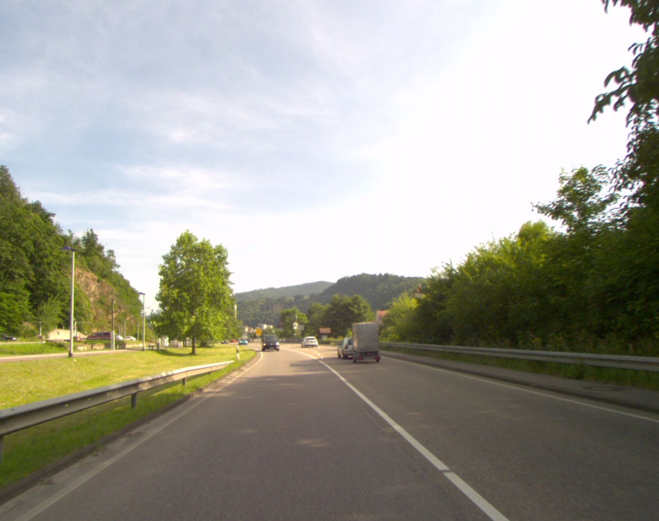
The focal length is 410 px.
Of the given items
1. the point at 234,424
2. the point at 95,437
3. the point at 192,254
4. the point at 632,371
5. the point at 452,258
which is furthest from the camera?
the point at 192,254

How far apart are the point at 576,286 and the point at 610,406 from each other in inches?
270

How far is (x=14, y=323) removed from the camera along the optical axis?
64.2m

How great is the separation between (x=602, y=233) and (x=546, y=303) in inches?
111

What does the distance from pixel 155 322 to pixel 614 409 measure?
112ft

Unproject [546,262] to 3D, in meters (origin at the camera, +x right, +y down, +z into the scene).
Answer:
(9.48, 0.26, 19.20)

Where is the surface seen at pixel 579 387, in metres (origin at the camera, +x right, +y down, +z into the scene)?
(6.37, 3.30, 10.58)

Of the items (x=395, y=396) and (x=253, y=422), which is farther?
(x=395, y=396)

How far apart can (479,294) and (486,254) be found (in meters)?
1.94

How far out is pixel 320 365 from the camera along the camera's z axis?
22931 mm

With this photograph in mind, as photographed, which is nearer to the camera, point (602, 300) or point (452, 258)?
point (602, 300)

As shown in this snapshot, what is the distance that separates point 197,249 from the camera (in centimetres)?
3817

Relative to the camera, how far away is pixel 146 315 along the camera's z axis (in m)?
30.7

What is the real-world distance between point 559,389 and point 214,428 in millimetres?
8684

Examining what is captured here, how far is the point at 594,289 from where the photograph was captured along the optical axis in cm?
1265

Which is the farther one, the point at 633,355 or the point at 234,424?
the point at 633,355

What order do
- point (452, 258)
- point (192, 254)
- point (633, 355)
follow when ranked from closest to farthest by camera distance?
point (633, 355) → point (452, 258) → point (192, 254)

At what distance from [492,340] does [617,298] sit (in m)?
9.64

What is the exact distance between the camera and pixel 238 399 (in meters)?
10.6

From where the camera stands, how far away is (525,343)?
60.3ft

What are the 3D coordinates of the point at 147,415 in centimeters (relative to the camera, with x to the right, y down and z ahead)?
(-381, 319, 779)

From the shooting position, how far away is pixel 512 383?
12.0 m

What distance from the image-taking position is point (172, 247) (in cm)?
3844
